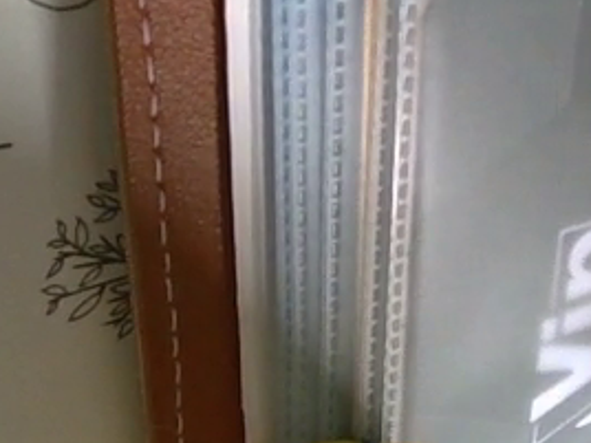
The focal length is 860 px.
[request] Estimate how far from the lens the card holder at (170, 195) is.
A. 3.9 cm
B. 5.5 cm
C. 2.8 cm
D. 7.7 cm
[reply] D
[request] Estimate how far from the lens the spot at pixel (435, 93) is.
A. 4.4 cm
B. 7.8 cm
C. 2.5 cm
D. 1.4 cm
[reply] B
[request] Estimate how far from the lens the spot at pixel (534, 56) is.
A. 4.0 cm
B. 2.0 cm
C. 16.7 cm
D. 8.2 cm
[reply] D
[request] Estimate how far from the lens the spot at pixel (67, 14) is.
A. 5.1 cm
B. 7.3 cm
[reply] B
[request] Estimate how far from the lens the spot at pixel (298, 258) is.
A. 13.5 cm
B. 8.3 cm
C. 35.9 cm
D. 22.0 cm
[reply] B
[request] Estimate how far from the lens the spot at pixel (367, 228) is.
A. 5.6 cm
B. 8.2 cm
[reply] B
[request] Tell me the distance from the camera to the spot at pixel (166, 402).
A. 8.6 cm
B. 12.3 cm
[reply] A
